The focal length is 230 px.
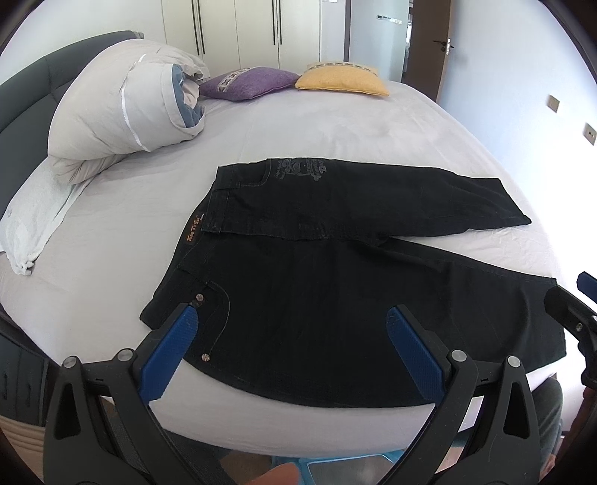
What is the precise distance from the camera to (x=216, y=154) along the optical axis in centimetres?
53.0

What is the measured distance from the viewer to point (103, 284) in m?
0.306

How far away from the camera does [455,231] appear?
1.161 feet

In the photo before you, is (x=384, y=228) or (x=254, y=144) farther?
(x=254, y=144)

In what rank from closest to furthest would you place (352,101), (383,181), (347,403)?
(347,403) → (383,181) → (352,101)

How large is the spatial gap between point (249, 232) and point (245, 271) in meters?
0.067

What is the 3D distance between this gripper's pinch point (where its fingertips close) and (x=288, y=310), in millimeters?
159

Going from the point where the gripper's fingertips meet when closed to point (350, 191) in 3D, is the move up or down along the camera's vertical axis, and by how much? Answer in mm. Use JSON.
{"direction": "up", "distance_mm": 126}

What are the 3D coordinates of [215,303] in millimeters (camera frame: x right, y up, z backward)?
(-108, -81, -280)

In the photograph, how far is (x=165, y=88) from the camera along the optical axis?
1.259ft

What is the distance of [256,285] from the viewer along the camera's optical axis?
298 mm

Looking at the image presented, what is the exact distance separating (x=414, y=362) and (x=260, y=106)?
854mm

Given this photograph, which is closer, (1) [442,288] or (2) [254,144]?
(1) [442,288]

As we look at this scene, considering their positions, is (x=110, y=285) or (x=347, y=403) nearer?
(x=347, y=403)

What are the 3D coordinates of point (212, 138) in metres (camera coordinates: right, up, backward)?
(-0.246, 0.299, -0.584)

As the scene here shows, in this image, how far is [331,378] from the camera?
23.2 cm

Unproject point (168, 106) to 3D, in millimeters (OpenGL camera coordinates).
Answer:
(-307, 321, -410)

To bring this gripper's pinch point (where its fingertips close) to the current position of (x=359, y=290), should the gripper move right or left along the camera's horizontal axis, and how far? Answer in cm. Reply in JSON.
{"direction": "right", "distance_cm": 8.2}

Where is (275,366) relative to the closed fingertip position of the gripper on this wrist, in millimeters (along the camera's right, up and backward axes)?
(-26, -112, -112)

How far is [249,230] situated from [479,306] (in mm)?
384

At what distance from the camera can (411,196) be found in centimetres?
39.8

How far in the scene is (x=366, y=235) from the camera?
1.142ft

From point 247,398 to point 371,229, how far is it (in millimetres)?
304

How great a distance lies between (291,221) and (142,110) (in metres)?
0.460

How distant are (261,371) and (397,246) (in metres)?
0.268

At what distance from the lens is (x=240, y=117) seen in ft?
2.184

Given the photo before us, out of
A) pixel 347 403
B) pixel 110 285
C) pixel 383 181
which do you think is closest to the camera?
pixel 347 403
